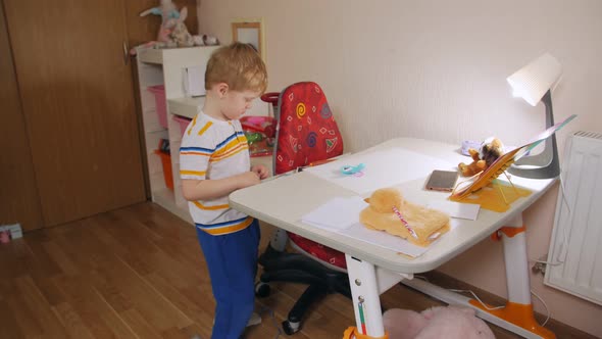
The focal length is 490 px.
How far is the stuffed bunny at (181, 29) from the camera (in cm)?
278.5
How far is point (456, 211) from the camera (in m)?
1.275
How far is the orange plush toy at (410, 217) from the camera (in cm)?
115.6
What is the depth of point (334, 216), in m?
1.244
